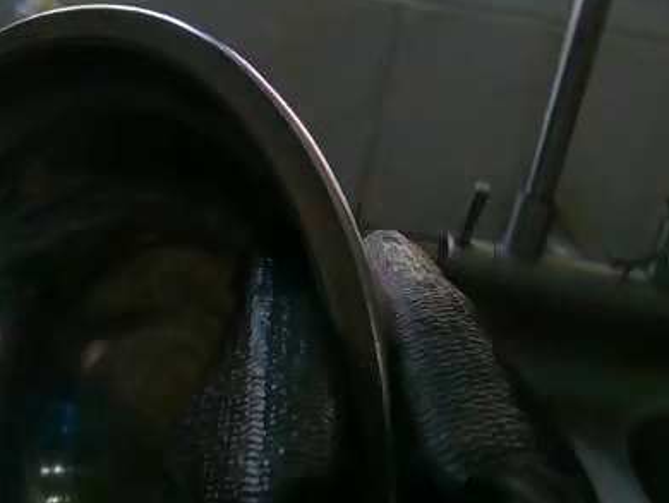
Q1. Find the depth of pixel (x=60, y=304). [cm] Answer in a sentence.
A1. Pixel (x=60, y=304) appears at a camera distance of 15.3 centimetres.

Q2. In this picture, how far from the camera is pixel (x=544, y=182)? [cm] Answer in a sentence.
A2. Pixel (x=544, y=182) lies at roughly 38.9 centimetres from the camera.

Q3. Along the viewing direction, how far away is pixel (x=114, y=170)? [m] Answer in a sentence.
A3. Looking through the camera, pixel (x=114, y=170) is about 0.139 metres away.

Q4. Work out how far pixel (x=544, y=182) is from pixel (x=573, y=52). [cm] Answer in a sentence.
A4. From pixel (x=544, y=182) to pixel (x=573, y=52) it is 7.0 centimetres.

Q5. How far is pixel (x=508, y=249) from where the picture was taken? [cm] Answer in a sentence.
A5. From where the picture was taken, pixel (x=508, y=249) is about 40.1 centimetres away.

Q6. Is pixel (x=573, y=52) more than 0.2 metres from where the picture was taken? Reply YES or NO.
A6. YES

